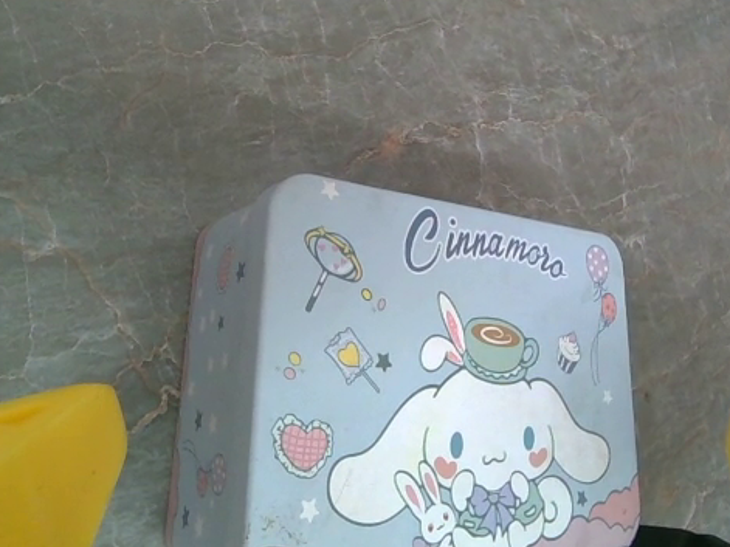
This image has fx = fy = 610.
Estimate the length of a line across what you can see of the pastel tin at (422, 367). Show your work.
Physical size ≈ 18.1 cm
Opposite edges: (185, 367), (628, 367)
Size in pixels = 628 - 185 = 443 px
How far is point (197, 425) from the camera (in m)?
0.200
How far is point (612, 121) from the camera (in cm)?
43.6
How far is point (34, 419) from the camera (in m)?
0.077
